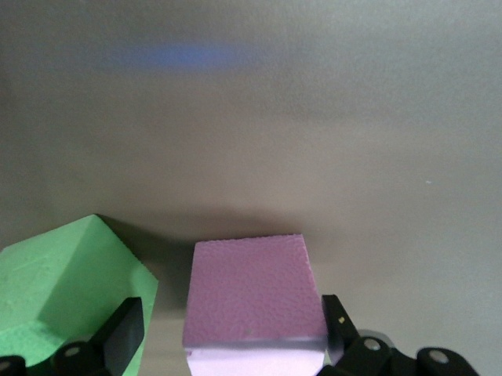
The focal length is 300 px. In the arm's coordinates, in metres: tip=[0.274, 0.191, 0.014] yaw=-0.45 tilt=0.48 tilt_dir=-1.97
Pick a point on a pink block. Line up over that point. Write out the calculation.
Pink block: at (253, 291)
Spot straight below the gripper: (233, 270)
Error right in the image ≈ 0.011 m
Error up in the image ≈ 0.026 m, after correcting for the viewing angle (in raw pixels, the point is below the landing spot)
Image right, in the arm's axes = (cos(yaw), sin(yaw)) = (cos(-0.45), sin(-0.45)) = (0.900, -0.435)
Image up, in the arm's axes = (-sin(yaw), cos(yaw)) = (0.435, 0.900)
Move = error right × image right + error up × image up = 0.011 × (0.900, -0.435) + 0.026 × (0.435, 0.900) = (0.021, 0.019) m
Goal = tip + move = (0.274, 0.191) + (0.021, 0.019) = (0.295, 0.210) m
Distance to move = √(0.021² + 0.019²) = 0.028 m
Lined up before the move (within 0.02 m)? 0.028 ≥ 0.02, so no
